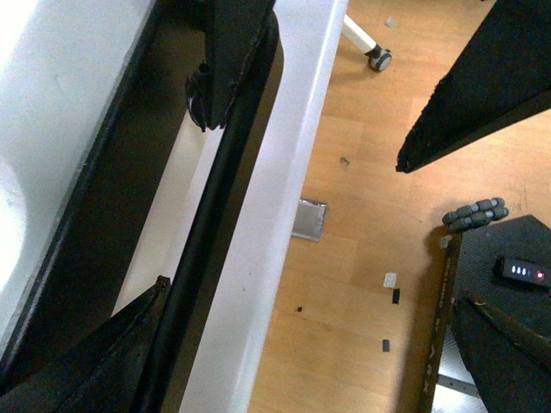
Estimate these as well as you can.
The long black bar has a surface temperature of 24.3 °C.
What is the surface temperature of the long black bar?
24.3 °C
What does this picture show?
It shows a tilted close-up of white panels and a long black bar above a tan floor, with dark gripper parts at the edges.
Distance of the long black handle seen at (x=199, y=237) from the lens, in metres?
0.091m
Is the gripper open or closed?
Open
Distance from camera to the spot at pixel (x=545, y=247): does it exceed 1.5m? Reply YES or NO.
NO
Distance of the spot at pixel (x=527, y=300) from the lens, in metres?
0.695m
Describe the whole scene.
Dark gripper parts reach in from the edges of a tilted view, with a long black bar running alongside white panels on the left. To the right is a tan, wood-like floor with a few small flat pieces on it and a caster wheel near the top. A black object with a small dark device on it sits at the right edge.
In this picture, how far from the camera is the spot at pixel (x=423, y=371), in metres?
0.826m
